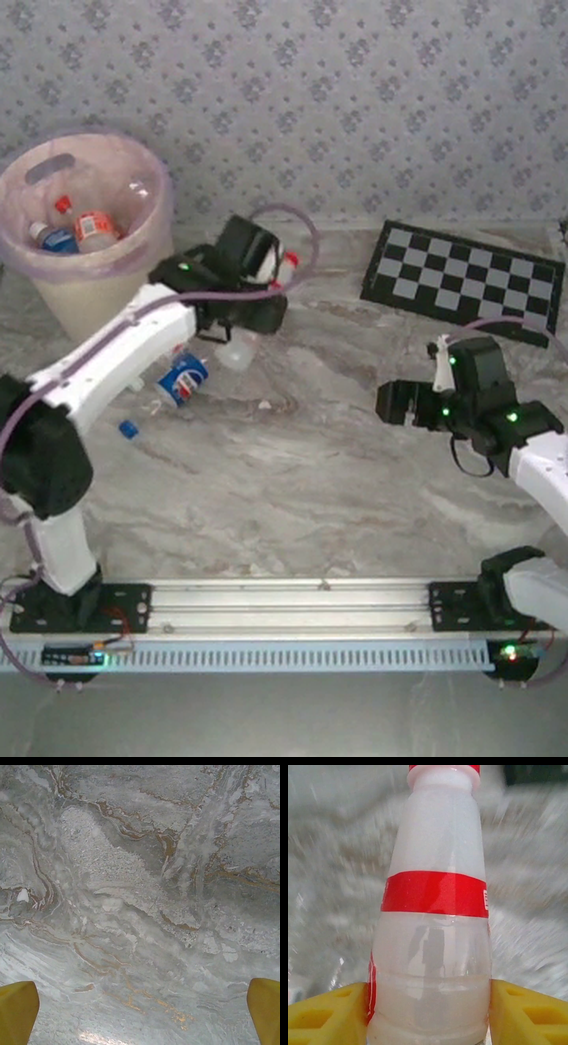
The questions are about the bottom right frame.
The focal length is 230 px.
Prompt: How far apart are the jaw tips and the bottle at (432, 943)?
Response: 2.8 centimetres.

